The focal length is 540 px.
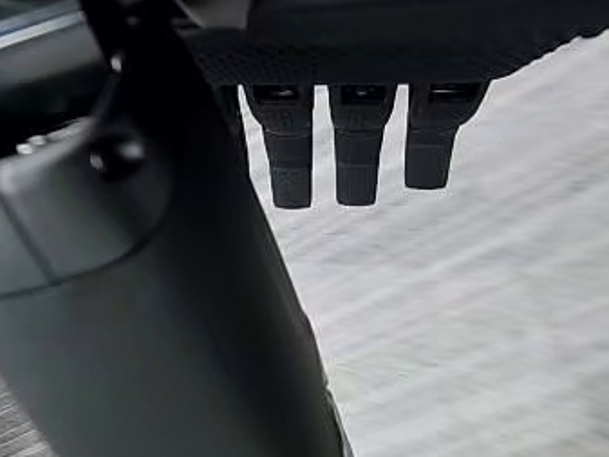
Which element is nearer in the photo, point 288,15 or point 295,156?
point 288,15

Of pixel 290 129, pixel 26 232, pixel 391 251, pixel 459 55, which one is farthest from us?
pixel 391 251

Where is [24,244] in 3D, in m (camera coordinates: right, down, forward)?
(-0.025, 0.001, 0.050)

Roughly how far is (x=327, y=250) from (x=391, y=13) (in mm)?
674

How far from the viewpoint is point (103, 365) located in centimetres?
5.8

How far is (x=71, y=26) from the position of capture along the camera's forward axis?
5.1cm

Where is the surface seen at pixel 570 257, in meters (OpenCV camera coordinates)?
(0.291, 0.031, 0.585)

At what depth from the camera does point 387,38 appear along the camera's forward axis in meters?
0.067

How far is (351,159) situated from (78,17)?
0.108 meters

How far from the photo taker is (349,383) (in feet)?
2.199

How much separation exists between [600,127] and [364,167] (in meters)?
0.554

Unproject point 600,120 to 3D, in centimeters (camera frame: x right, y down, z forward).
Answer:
(33.5, -12.4, 60.3)

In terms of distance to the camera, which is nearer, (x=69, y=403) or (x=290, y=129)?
(x=69, y=403)

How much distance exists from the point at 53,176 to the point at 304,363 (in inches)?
1.63

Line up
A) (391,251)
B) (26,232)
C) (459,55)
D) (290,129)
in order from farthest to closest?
1. (391,251)
2. (290,129)
3. (459,55)
4. (26,232)

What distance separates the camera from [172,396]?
0.204ft

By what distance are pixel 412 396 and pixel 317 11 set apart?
0.626m

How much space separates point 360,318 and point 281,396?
625 millimetres

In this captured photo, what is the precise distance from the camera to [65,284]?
53 mm

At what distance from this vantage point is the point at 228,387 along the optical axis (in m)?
0.064

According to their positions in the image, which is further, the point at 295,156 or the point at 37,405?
the point at 295,156

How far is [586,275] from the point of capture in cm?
57.3

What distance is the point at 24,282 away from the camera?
0.171 ft
